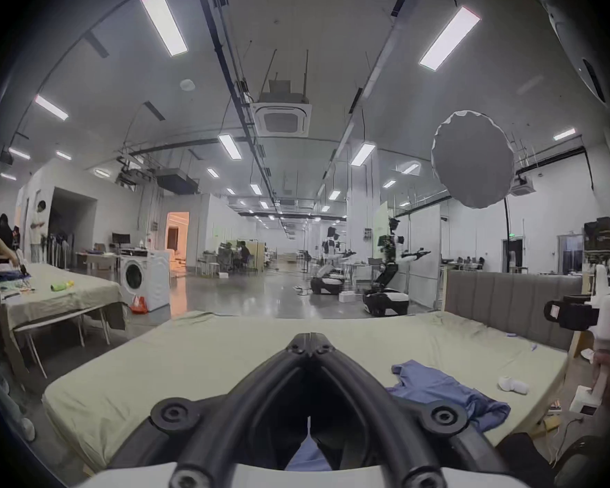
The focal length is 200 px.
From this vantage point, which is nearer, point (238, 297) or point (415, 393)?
point (415, 393)

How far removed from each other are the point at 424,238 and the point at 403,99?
4003mm

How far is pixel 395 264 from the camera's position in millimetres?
2863

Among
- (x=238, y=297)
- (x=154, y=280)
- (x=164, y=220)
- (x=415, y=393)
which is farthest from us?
(x=164, y=220)

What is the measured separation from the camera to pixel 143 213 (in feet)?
18.994

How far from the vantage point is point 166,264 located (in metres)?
2.497

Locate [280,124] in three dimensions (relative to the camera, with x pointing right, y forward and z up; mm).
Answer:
(-474, 3231, 2246)

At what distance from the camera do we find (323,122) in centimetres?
565.5

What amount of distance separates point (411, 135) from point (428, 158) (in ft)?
5.882

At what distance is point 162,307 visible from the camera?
2.378m

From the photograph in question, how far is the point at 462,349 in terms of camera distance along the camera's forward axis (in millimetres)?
627

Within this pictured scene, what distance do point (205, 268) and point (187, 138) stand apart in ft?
16.233

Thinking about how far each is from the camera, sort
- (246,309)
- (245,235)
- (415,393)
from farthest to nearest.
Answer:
1. (245,235)
2. (246,309)
3. (415,393)

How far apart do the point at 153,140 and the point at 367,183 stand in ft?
28.051

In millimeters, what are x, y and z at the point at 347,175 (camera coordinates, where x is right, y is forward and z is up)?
(1698, 7570, 2779)

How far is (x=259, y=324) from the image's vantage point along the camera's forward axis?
1080 mm

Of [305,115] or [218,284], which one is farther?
[218,284]

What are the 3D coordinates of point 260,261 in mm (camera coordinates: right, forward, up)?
(-1798, 7699, -698)

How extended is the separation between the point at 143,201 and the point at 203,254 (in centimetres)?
333.0

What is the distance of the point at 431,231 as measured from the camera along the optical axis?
114.04 inches

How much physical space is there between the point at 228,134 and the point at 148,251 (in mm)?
3033

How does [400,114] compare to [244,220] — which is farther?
[244,220]

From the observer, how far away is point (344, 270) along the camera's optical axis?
5307 millimetres
